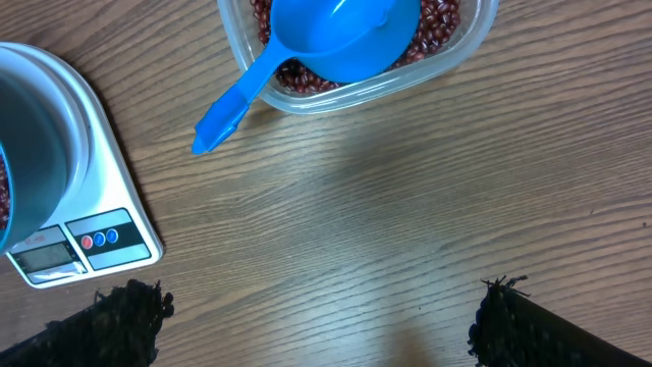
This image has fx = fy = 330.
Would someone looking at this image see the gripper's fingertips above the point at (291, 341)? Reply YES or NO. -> YES
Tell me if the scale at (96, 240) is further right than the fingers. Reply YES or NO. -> NO
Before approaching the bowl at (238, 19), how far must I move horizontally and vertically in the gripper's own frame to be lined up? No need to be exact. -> 5 cm left / 8 cm up
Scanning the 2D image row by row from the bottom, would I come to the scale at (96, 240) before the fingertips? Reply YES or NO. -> NO
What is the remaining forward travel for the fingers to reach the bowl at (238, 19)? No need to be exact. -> 16 cm
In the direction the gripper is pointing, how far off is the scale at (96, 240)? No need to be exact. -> 19 cm
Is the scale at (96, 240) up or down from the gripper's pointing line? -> down
